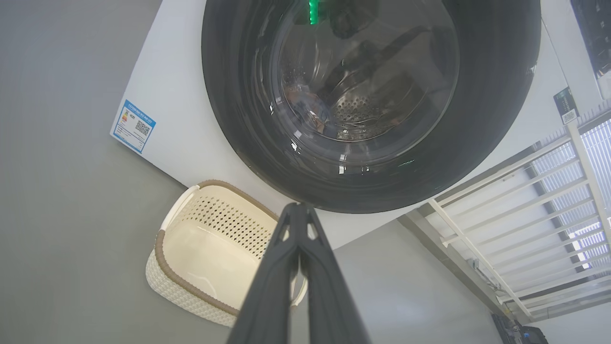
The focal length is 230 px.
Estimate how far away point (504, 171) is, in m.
1.25
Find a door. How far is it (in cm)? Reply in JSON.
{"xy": [239, 120], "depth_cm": 39.1}
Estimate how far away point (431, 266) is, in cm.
139.8
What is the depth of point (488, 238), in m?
1.50
